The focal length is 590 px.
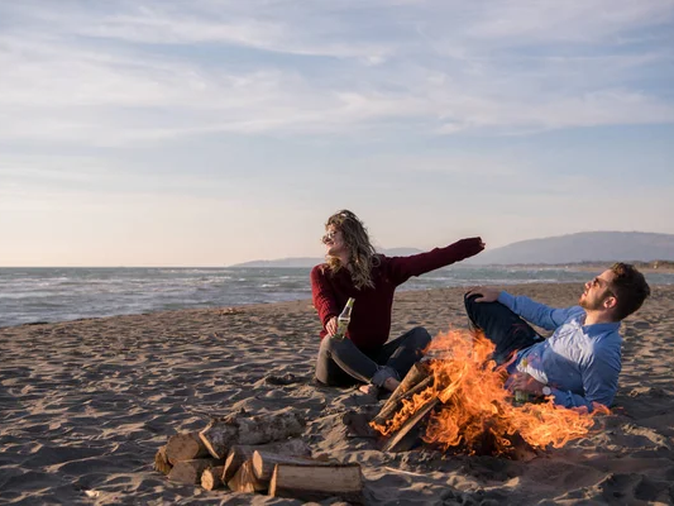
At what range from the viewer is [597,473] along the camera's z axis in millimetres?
3734

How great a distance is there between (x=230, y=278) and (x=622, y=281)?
47027 mm

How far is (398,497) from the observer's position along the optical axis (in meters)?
3.39

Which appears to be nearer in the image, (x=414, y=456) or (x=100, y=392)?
(x=414, y=456)

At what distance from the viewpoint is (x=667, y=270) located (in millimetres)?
67830

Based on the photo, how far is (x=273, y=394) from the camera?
5.93 metres

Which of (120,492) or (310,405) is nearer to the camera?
(120,492)

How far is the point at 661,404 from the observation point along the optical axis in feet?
17.8

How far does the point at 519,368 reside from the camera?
5.21 metres

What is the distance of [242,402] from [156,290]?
26469mm

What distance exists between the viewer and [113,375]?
7.02 meters

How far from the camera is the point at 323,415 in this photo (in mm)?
5135

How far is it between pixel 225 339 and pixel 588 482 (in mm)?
7370

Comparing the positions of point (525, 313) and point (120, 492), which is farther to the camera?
point (525, 313)

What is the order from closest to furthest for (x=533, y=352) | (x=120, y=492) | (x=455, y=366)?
(x=120, y=492), (x=455, y=366), (x=533, y=352)

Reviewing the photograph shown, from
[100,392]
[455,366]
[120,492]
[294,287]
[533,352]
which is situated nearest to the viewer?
[120,492]

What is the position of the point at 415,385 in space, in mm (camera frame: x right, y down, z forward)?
(585, 987, 4386)

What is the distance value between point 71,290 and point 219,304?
1284 centimetres

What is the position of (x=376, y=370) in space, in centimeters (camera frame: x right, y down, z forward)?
(37, 112, 559)

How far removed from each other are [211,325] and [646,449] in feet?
31.3

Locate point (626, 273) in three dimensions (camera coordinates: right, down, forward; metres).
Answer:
(2.25, 0.16, 4.59)

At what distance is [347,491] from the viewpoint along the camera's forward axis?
10.8 feet

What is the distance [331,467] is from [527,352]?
2597 millimetres
